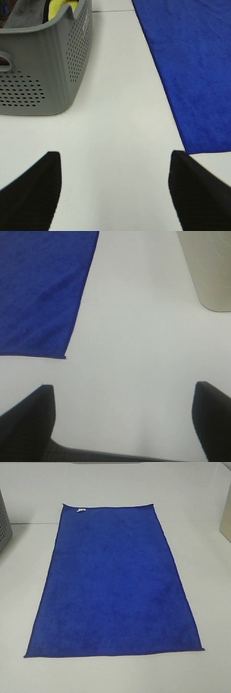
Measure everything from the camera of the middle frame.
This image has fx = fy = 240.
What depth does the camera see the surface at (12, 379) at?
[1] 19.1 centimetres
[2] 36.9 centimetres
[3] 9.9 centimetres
[2] 36.9 centimetres
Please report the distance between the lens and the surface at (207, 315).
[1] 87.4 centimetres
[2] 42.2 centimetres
[2] 42.2 centimetres
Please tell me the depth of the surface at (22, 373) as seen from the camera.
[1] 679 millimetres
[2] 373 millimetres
[2] 373 millimetres
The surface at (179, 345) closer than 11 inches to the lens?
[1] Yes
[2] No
[2] No
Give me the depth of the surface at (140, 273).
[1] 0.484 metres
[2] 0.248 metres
[1] 0.484 metres
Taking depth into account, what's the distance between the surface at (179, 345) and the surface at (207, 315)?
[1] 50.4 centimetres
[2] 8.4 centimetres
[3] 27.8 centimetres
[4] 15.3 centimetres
[2] 8.4 centimetres
